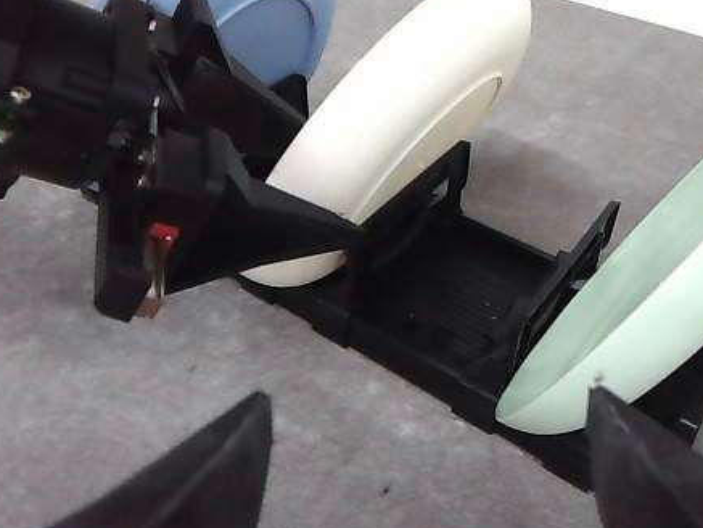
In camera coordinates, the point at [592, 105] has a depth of 56.4 cm.
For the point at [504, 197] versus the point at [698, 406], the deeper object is the point at [504, 197].
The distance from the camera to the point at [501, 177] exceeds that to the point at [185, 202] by 25.4 cm.
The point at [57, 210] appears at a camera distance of 49.4 cm.
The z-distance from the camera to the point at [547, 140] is 53.1 cm.
